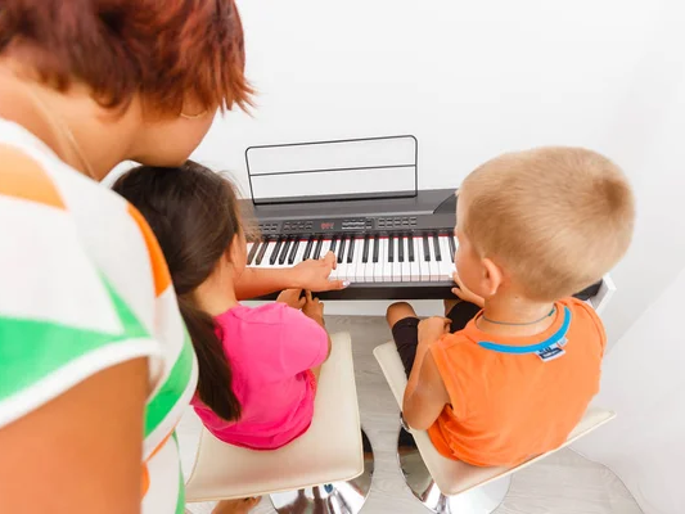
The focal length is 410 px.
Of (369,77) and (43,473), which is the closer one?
(43,473)

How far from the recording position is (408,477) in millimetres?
1478

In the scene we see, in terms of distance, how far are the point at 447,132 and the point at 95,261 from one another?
1.17 meters

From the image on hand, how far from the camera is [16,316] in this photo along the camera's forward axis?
23 centimetres

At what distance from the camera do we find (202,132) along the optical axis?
0.63 meters

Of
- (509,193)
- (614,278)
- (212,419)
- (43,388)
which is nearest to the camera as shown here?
(43,388)

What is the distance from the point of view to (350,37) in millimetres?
1113

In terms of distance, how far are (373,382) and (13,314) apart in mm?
1661

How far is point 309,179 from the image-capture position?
1421mm

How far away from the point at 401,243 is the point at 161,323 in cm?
89

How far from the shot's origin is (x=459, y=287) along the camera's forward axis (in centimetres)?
109

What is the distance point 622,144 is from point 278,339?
111 centimetres

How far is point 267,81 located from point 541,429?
1.14m

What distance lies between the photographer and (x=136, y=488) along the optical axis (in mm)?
321

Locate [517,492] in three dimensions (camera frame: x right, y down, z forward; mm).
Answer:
(611, 823, 1424)

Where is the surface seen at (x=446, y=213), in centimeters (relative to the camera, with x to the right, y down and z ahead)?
(31, -13, 123)

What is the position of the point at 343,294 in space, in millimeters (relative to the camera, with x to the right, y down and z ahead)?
(4, 107, 1166)

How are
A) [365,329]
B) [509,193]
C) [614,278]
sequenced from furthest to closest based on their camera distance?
[365,329] → [614,278] → [509,193]

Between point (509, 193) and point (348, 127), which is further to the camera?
point (348, 127)

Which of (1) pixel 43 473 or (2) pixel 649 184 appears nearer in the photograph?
(1) pixel 43 473

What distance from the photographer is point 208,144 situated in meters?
1.41

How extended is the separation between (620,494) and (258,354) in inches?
54.0

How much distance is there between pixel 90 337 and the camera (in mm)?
257
